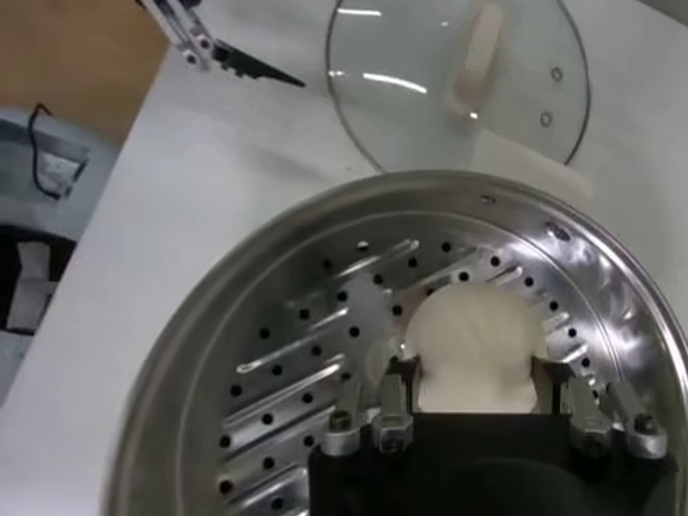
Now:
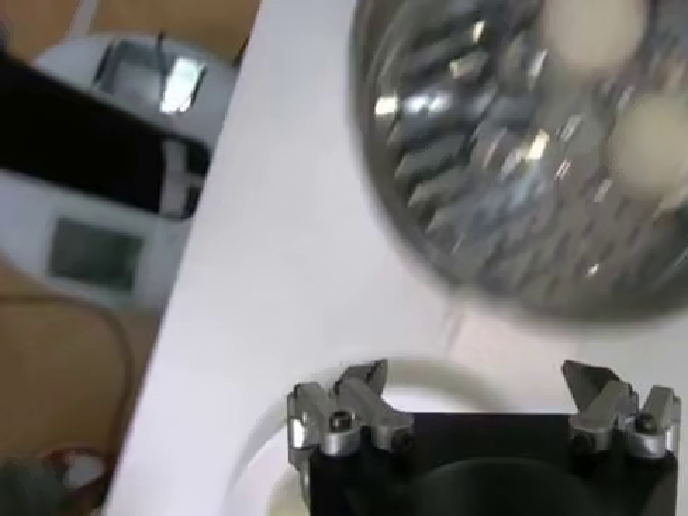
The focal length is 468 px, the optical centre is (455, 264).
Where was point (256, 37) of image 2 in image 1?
[97, 225]
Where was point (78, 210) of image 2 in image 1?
out of view
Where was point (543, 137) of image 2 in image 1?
hidden
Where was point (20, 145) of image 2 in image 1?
out of view
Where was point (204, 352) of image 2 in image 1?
out of view
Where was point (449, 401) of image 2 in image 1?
out of view
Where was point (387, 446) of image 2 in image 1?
on the gripper
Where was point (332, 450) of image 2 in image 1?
on the gripper
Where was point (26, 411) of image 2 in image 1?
out of view
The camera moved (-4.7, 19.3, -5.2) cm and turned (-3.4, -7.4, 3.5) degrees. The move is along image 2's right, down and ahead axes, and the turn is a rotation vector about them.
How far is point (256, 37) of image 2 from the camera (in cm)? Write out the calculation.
Match in image 1: (97, 225)
Lens distortion: small
With the camera's turn undone = (97, 225) rotated by (3.4, 7.4, -3.5) degrees = (181, 220)
Shift in y = 220 - 37 = 183 px
Pixels from centre = 220 - 264 = -44 px
Depth = (focal length · move down - pixels from centre · move ahead) / shift = (468 · 19.3 - (-44) · (-5.2)) / 183 = (9032.4 - 228.8) / 183 = 8803.6 / 183 = 48.1 cm
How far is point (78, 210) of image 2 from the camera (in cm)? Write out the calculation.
Match in image 1: out of view, so can't triangulate
Depth ≈ 94.1 cm
